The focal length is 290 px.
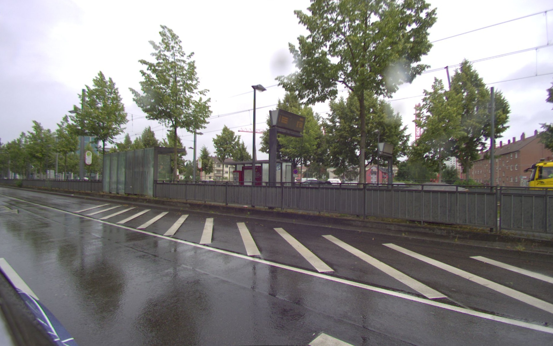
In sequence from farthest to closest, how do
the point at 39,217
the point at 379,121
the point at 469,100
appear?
the point at 379,121 > the point at 469,100 > the point at 39,217

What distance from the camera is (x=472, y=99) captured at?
979 inches

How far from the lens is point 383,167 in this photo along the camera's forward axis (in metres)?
34.5

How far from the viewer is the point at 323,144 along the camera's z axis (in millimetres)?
37166

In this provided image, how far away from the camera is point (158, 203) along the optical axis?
1444 centimetres

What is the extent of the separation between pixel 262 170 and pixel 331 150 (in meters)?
9.17

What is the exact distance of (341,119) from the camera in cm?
3127

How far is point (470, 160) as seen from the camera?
94.4 feet

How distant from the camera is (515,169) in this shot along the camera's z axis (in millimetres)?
69401

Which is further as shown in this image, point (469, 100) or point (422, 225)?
point (469, 100)

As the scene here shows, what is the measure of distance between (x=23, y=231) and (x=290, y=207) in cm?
782

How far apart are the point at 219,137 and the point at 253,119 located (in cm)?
1838

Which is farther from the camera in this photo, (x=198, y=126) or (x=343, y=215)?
(x=198, y=126)

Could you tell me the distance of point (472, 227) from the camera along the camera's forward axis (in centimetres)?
638

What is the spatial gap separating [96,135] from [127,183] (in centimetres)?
653

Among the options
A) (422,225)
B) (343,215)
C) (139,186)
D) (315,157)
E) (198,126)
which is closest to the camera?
(422,225)

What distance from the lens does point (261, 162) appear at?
24678 mm

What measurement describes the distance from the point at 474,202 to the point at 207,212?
8519 mm

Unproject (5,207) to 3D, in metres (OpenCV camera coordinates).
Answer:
(-14.15, 1.76, 14.77)

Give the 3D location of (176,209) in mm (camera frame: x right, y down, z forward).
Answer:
(-4380, 1568, 12536)

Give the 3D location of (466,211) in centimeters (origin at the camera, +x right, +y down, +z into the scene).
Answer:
(411, 82, 630)

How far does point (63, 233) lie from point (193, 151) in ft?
84.1

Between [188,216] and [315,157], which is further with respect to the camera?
[315,157]
